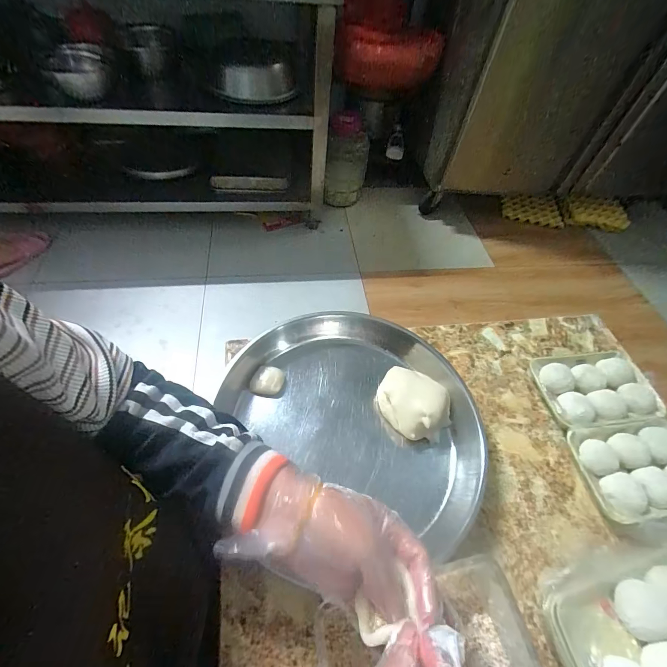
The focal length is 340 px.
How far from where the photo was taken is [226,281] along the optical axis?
130.0 centimetres

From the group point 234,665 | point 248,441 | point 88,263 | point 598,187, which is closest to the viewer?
point 248,441

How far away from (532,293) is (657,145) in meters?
0.792

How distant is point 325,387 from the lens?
20.19 inches

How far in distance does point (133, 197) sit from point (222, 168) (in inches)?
14.63

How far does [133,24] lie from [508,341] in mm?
1633

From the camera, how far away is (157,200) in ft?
4.442

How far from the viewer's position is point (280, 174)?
1397mm

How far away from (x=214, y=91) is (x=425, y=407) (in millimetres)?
1279

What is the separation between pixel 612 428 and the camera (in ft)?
1.626

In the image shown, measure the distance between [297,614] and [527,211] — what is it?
1.762 meters

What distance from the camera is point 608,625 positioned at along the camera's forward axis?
1.137ft

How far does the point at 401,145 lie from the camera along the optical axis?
168.8 cm

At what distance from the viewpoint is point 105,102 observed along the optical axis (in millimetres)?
1077

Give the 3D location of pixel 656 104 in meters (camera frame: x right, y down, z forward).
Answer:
(1.172, -0.830, 1.235)

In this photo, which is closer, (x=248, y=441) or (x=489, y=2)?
(x=248, y=441)

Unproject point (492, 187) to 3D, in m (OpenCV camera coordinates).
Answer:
(0.690, -0.630, 1.473)

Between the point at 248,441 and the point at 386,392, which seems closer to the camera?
the point at 248,441

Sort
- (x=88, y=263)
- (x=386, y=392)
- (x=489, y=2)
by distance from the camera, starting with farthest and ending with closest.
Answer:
(x=88, y=263) > (x=489, y=2) > (x=386, y=392)

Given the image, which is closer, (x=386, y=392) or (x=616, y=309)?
(x=386, y=392)

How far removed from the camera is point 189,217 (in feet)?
4.716

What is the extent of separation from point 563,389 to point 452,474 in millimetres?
230

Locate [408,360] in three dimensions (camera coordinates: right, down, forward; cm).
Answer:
(12.0, 4.3, 54.1)
